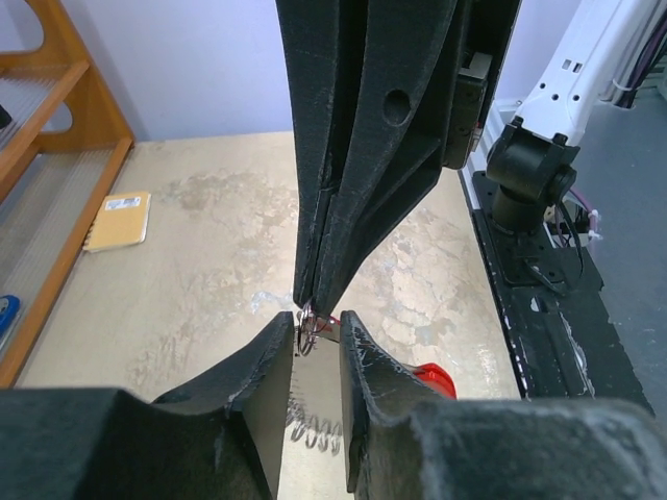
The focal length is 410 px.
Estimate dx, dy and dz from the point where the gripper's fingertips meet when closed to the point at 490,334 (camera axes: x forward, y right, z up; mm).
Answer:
(302, 177, -66)

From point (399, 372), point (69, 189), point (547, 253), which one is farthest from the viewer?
point (69, 189)

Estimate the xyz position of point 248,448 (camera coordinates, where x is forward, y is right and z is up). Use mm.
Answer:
(64, -14, -31)

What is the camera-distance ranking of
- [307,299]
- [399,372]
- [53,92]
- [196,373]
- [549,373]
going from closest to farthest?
[399,372] < [307,299] < [549,373] < [196,373] < [53,92]

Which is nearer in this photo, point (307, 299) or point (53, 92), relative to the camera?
point (307, 299)

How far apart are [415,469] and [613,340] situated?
49.3cm

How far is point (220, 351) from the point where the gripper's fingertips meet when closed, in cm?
34.7

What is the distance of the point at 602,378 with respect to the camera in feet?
1.32

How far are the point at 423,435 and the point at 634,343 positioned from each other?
0.51 m

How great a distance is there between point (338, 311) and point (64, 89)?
0.48 m

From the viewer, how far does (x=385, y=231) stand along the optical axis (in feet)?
0.54

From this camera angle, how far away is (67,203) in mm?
633

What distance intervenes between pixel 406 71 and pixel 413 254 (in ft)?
1.42

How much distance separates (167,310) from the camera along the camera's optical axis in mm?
498

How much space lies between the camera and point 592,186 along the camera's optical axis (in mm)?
572

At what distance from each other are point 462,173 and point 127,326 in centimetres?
50.6

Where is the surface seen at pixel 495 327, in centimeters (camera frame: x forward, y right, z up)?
(45.5, 17.7, -8.3)

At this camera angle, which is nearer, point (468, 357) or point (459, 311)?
point (468, 357)

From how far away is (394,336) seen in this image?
456 mm

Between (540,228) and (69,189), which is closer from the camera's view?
(540,228)

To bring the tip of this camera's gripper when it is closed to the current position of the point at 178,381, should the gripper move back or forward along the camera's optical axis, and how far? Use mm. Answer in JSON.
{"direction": "forward", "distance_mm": 293}

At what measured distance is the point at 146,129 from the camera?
765 mm

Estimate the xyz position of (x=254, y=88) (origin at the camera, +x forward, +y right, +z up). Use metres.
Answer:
(0.696, -0.145, 0.286)

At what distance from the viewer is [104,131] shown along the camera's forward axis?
0.69 m

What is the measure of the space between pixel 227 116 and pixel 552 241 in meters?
0.58

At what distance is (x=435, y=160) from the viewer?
0.521 feet

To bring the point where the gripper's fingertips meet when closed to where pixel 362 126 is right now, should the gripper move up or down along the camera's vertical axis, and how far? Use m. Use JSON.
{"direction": "up", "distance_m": 0.061}
